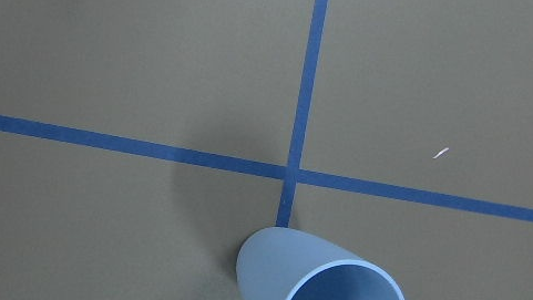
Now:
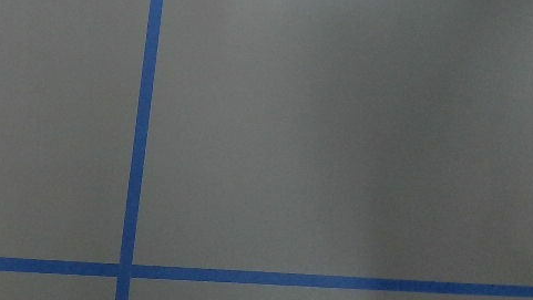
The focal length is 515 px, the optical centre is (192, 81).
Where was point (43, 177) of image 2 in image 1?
out of view
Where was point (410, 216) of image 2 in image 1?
[89, 48]
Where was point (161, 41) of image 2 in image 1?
out of view
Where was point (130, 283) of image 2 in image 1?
out of view
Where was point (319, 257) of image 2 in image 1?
out of view
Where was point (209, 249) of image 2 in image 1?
out of view
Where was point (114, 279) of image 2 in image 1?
out of view
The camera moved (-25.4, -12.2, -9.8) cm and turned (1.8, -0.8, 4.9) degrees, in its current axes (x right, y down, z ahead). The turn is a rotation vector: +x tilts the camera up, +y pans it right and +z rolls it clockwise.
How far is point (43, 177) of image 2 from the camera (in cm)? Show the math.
Same point in image 1: out of view, so can't triangulate
Depth by eye ≈ 39.1 cm
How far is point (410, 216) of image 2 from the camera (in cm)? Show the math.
Same point in image 1: (89, 48)
Lens distortion: small
With the camera's turn undone = (89, 48) rotated by (-1.8, 0.8, -4.9) degrees = (95, 73)
Disparity in x = 95 - 410 = -315 px
Pixels from centre = 95 - 192 = -97 px
Depth = (focal length × move right - pixels from centre × move ahead) / disparity = (515 × (-25.4) - (-97) × (-9.8)) / (-315) = (-13081 - 950.6) / (-315) = -14031.6 / (-315) = 44.5 cm
